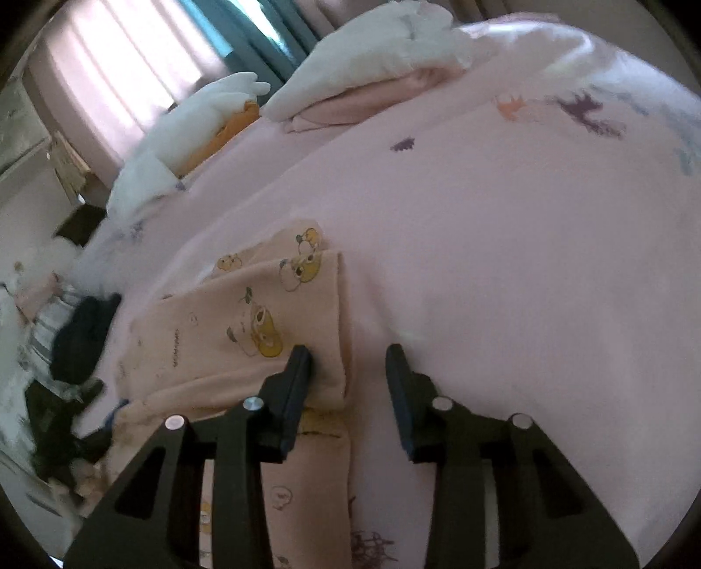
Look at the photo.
Input: Camera distance of the pillows located at (x=373, y=66)?
Output: Close to 8.4 inches.
Input: Estimate the camera's range to the garment located at (x=246, y=337).
Output: 5.5 inches.
Input: How much depth separates point (x=355, y=432) from point (x=366, y=62)?
Output: About 4.8 inches.
Input: How much distance separates the camera from point (x=509, y=291)?
Output: I'd estimate 3.7 inches.
Input: How far from the camera would you say the bedspread located at (x=526, y=263) is?
Output: The bedspread located at (x=526, y=263) sits about 3.8 inches away.
Input: distance from camera to point (x=317, y=485)?
Output: I'd say 3.2 inches.
